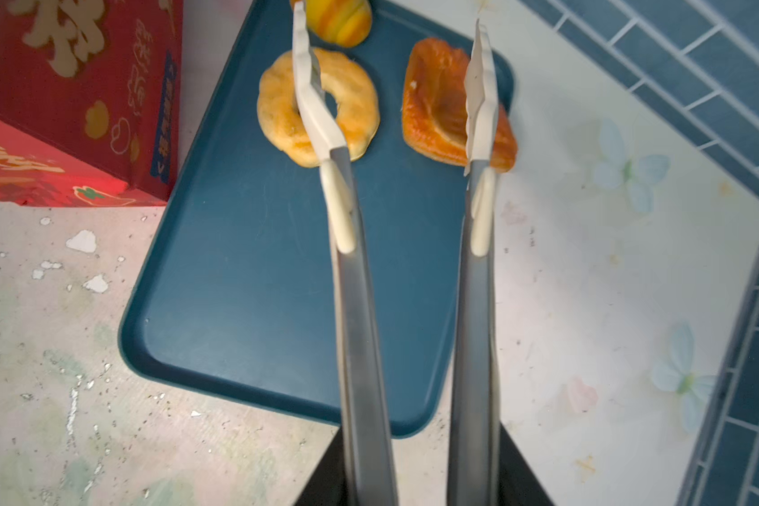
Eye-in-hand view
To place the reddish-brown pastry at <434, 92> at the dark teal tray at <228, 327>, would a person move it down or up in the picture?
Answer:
down
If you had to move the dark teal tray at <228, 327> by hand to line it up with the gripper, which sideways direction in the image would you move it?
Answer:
right
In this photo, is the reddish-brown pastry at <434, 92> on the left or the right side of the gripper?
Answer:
right
